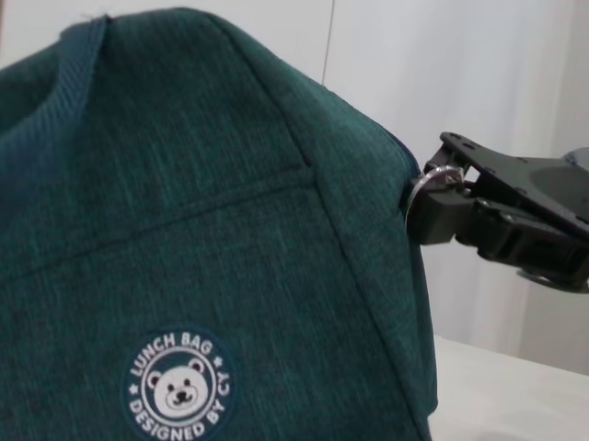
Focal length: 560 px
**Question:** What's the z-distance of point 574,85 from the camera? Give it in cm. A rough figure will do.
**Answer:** 146 centimetres.

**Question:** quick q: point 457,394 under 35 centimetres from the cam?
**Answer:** No.

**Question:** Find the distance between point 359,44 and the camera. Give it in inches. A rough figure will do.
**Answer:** 28 inches.

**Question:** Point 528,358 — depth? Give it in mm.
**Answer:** 1504 millimetres.

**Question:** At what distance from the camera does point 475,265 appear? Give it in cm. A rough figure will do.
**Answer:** 116 centimetres.

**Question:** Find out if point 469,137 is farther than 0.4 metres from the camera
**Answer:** Yes.

